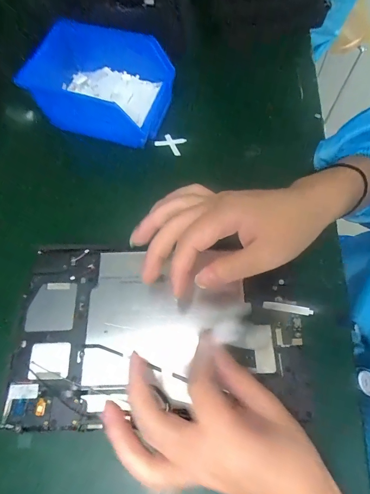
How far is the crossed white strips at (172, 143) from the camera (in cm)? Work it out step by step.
Opposite edges: (153, 143), (181, 154)
Physical size ~ 3.6 cm
Apparent size = sqrt((181 - 153)**2 + (154 - 143)**2) = 30 px
Focal length ~ 310 px
Distance from the camera = focal length * physical size / apparent size = 310 * 3.6 / 30 = 37.2 cm
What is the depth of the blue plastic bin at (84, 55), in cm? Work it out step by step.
Opposite edges: (19, 70), (168, 107)
Physical size ~ 17.9 cm
Apparent size = sqrt((168 - 19)**2 + (107 - 70)**2) = 154 px
Distance from the camera = focal length * physical size / apparent size = 310 * 17.9 / 154 = 36.0 cm
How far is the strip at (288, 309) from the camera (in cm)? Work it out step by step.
Opposite edges: (262, 303), (314, 312)
Physical size ~ 4.1 cm
Apparent size = sqrt((314 - 262)**2 + (312 - 303)**2) = 53 px
Distance from the camera = focal length * physical size / apparent size = 310 * 4.1 / 53 = 24.0 cm
